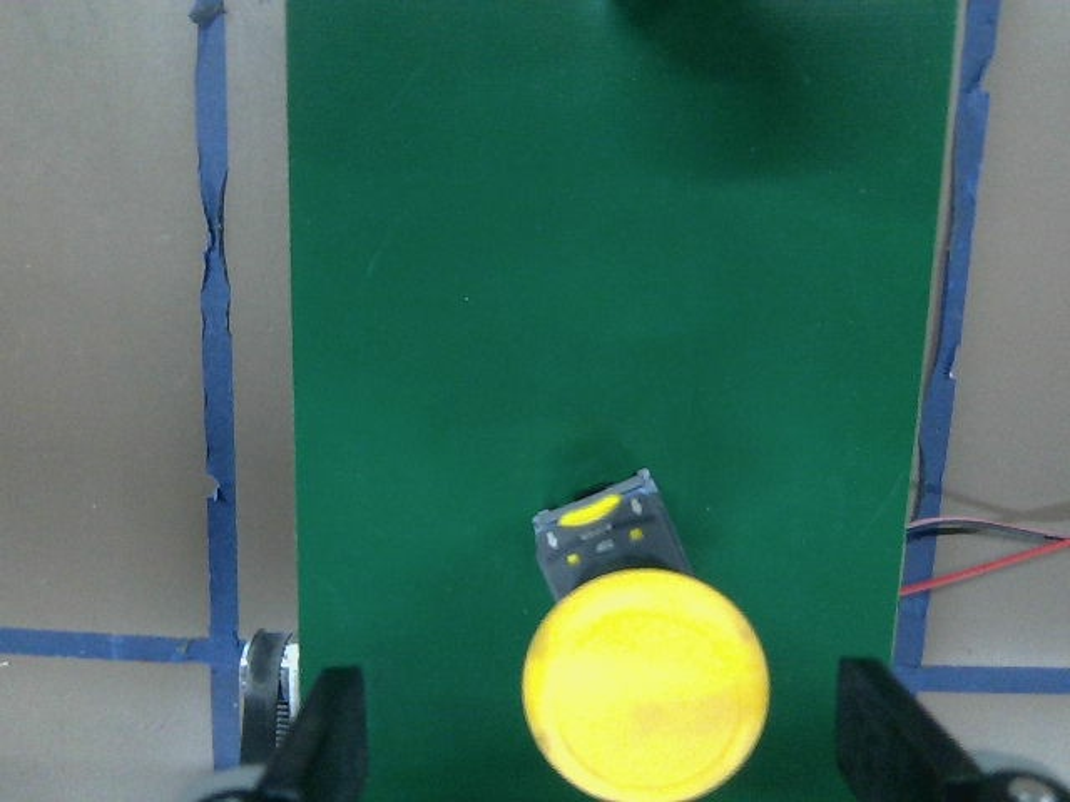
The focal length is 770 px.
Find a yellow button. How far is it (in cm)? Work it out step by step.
Position in the image: (644, 669)
Opposite edges: (524, 685), (768, 685)
Span in the image = 768 - 524 = 244 px
Actual span ≈ 4.4 cm
Depth = focal length * actual span / span in the image = 770 * 4.4 / 244 = 13.9 cm
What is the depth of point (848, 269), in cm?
17.7
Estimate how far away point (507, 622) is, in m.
0.191
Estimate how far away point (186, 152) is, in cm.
24.6
